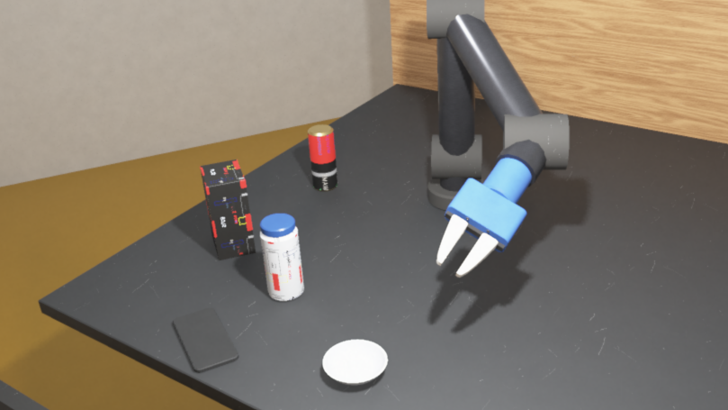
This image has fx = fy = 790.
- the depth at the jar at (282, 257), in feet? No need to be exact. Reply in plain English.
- From the lens, the jar at (282, 257) is about 4 ft away.
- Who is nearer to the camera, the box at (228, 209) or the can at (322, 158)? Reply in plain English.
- Between the can at (322, 158) and the box at (228, 209), the nearer to the camera turns out to be the box.
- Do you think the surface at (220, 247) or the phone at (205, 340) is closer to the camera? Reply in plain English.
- Depth-wise, of the surface at (220, 247) and the phone at (205, 340), the nearer is the phone at (205, 340).
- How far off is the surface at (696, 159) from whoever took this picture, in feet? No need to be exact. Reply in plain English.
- The range from the camera to the surface at (696, 159) is 6 ft.
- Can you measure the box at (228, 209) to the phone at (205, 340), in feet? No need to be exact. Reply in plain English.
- The phone at (205, 340) lies at a distance from the box at (228, 209) of about 1 ft.
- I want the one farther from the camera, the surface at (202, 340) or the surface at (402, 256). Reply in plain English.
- Comparing the surface at (202, 340) with the surface at (402, 256), the object at greater depth is the surface at (402, 256).
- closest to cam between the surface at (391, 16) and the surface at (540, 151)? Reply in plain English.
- In the depth comparison of the surface at (391, 16) and the surface at (540, 151), the closer one is the surface at (540, 151).
